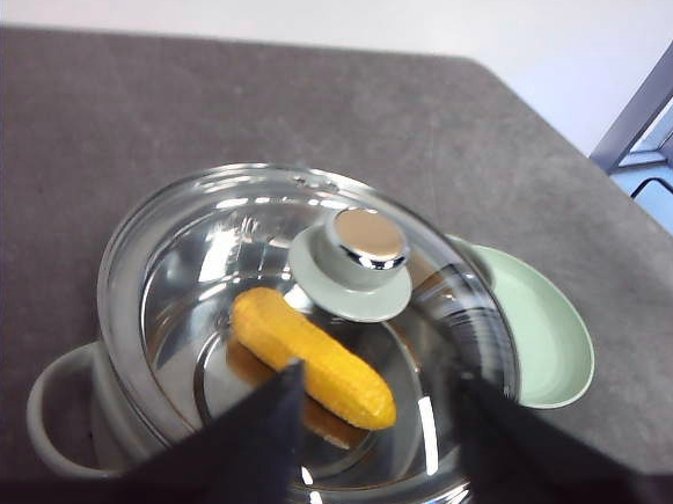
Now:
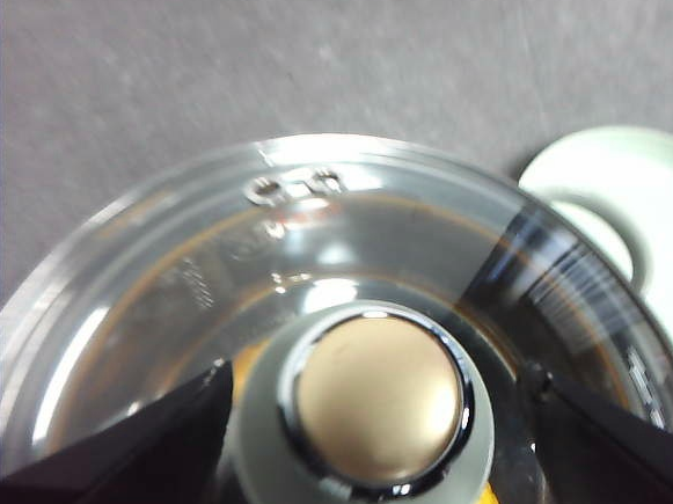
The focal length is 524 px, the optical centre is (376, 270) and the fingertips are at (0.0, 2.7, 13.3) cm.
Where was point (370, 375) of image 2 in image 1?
[367, 224]
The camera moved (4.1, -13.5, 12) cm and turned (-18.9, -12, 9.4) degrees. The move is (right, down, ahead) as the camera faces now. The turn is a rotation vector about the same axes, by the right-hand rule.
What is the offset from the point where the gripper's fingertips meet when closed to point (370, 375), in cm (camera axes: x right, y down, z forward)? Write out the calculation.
Match in image 1: (367, 224)
Lens distortion: small
Without the rotation = (367, 224) rotated by (18.9, 12, -9.4) degrees = (459, 28)
Shift in y = 28 - 375 = -347 px
Pixels from centre = 28 - 270 = -242 px
Depth = (focal length * move down - pixels from centre * move ahead) / shift = (524 * (-13.5) - (-242) * 12) / (-347) = (-7074 - (-2904)) / (-347) = -4170 / (-347) = 12.0 cm
Right of the camera = (x - centre x) * depth / focal length = (370 - 376) * 12.0 / 524 = -0.1 cm
Down from the camera = (y - centre y) * depth / focal length = (375 - 270) * 12.0 / 524 = 2.4 cm
Offset = (right, down, depth) - fingertips = (-0.1, 2.4, 12.0) - (0.0, 2.7, 13.3) = (-0.1, -0.3, -1.3) cm
Between the fingers? yes
